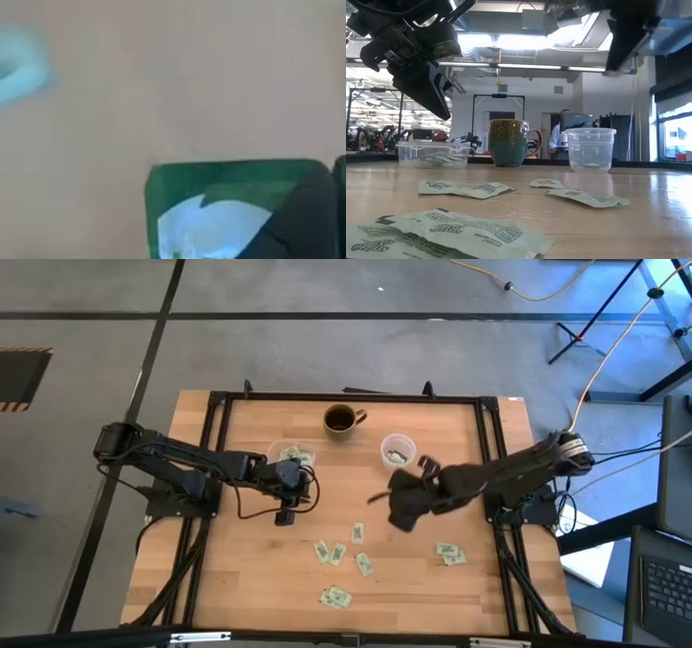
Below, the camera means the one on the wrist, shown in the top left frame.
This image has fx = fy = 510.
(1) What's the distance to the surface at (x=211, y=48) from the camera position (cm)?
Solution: 27.1 cm
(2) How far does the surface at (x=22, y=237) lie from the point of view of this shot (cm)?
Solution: 26.2 cm
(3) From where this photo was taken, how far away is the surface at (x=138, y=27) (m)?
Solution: 0.271 m
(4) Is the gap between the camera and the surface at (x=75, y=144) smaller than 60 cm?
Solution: yes
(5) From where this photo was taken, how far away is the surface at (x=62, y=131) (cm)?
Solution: 26.6 cm
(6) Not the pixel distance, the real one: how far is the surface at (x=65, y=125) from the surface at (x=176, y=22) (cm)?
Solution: 7.6 cm
